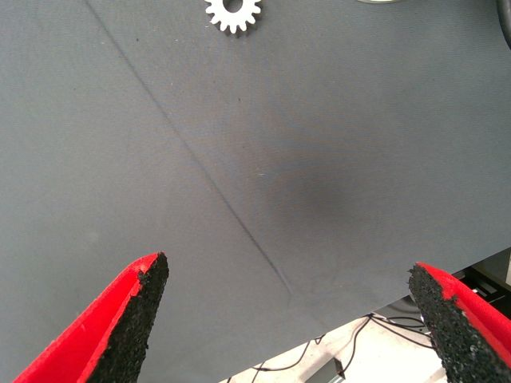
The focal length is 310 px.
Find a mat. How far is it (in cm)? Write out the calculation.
Location: (239, 200)
Opposite edges: (255, 26), (255, 362)
Size in the image = 362 - 26 = 336 px
Actual size ≈ 33.9 cm
Distance = focal length · actual size / size in the image = 310 · 33.9 / 336 = 31.3 cm
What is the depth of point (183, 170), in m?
0.284
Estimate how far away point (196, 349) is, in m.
0.345
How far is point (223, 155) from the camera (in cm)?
27.9
